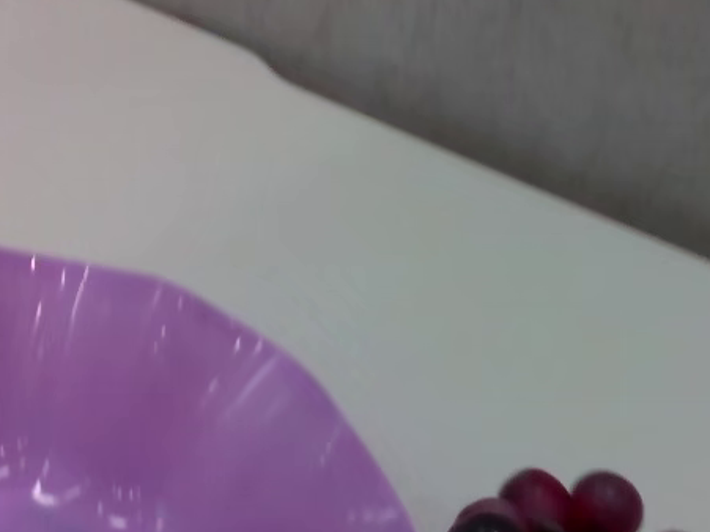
what's the real distance the spot at (x=655, y=351) to the spot at (x=16, y=334)
[inches] Just the number.
Answer:
11.2
Judging from the image, how far is the spot at (x=118, y=93) from the spot at (x=380, y=446) in inches? Just the number.
Answer:
12.7
At what distance from the camera does the spot at (x=118, y=93) appear in inches? Just the number.
Answer:
22.6
Using depth, how far is the spot at (x=657, y=290) from the spot at (x=186, y=499) in inches? Just the number.
Answer:
12.0
Need the farther of the spot at (x=186, y=499) and the spot at (x=657, y=290) from the camera.
Answer:
spot at (x=657, y=290)
Compared with the spot at (x=380, y=446), is the spot at (x=655, y=351) closer to the camera? Yes or no?
Answer:
no
What's the depth to the spot at (x=221, y=389) in inches? Just the number.
Answer:
11.1
Guess how far the spot at (x=16, y=334) is from the lens. [inches] Just the number.
Answer:
11.3
